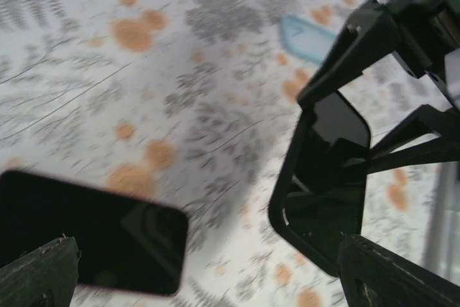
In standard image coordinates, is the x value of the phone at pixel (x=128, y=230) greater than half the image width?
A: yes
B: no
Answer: B
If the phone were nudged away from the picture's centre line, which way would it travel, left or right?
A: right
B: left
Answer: B
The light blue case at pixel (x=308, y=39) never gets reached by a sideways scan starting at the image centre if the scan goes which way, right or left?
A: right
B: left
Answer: B
